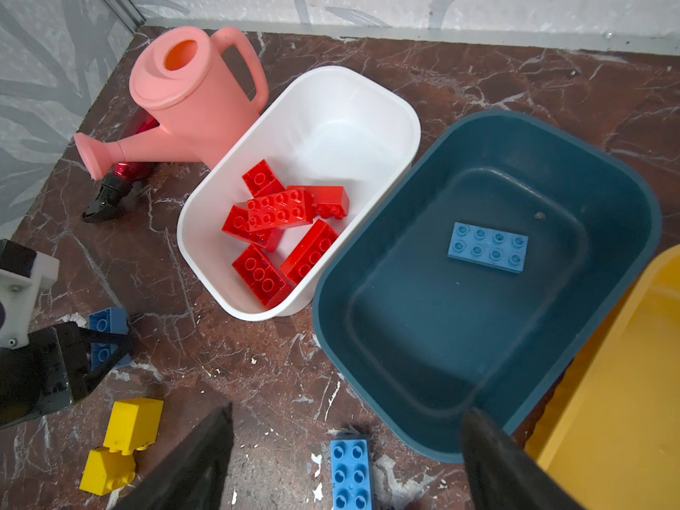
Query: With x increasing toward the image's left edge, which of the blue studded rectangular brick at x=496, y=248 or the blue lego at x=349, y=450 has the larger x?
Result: the blue lego
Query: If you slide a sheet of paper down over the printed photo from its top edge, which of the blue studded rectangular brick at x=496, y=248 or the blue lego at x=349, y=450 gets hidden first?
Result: the blue studded rectangular brick
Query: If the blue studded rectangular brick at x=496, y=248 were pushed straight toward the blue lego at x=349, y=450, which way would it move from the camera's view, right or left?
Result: left
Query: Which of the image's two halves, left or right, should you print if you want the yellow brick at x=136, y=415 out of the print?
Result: right
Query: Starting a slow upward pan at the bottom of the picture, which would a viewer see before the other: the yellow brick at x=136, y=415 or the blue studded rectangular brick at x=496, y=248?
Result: the yellow brick
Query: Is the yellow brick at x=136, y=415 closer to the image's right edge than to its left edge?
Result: no
